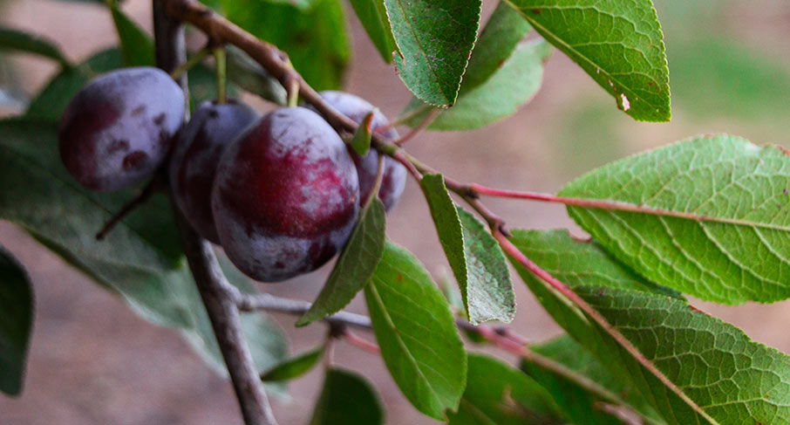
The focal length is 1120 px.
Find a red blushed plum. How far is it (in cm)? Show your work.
Pixel: (284, 195)
Edges: (263, 280), (307, 109)
Span in pixels = √((307 - 263)² + (280 - 109)²) = 177 px
True span ≈ 4.4 cm
Distance from the camera = focal length × true span / span in pixels = 1120 × 4.4 / 177 = 27.8 cm
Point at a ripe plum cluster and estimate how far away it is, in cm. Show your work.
Pixel: (231, 167)
Edges: (64, 117), (388, 209)
Span in pixels = √((388 - 64)² + (209 - 117)²) = 337 px
True span ≈ 8.6 cm
Distance from the camera = focal length × true span / span in pixels = 1120 × 8.6 / 337 = 28.6 cm
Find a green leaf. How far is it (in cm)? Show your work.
Pixel: (417, 333)
Edges: (385, 248), (443, 417)
Span in pixels = √((443 - 385)² + (417 - 248)²) = 179 px
True span ≈ 4.8 cm
Distance from the camera = focal length × true span / span in pixels = 1120 × 4.8 / 179 = 30.0 cm
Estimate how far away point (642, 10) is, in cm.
26.5
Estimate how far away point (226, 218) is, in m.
0.28
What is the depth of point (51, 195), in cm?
34.1
